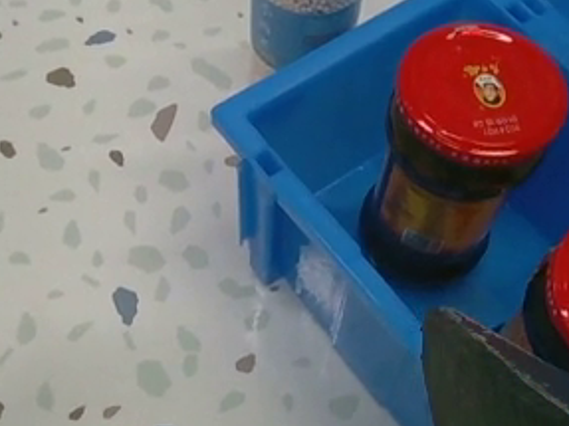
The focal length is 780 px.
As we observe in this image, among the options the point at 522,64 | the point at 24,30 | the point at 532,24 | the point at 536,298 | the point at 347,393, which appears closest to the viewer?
the point at 536,298

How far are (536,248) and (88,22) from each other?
1.005 feet

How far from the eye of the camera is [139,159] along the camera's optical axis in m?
0.44

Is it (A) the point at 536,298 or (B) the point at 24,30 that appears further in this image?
(B) the point at 24,30

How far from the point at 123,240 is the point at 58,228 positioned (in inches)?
1.48

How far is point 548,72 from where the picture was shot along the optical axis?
30.7 centimetres

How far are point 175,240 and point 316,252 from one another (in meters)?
0.11

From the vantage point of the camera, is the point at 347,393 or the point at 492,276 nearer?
the point at 347,393

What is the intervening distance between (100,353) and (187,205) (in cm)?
9.5

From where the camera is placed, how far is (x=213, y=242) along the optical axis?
0.42 m

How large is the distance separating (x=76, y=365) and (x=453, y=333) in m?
0.29

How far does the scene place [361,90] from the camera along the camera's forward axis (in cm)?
37.2

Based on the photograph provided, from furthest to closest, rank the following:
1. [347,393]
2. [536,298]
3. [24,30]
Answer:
[24,30]
[347,393]
[536,298]

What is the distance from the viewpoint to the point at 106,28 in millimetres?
490

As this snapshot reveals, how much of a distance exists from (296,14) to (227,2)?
13.1cm

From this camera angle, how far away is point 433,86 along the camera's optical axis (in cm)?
30.2

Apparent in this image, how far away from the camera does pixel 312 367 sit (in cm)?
38.9

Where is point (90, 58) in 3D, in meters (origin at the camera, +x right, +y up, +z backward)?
(-0.123, 0.097, -0.478)

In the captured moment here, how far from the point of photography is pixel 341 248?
0.973 feet

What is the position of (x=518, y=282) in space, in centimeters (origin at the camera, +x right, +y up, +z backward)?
(12.2, -3.6, -41.2)

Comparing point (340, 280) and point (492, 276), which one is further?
point (492, 276)

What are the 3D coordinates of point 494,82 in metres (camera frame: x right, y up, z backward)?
(0.081, 0.051, -0.303)

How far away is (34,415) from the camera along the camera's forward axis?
371mm
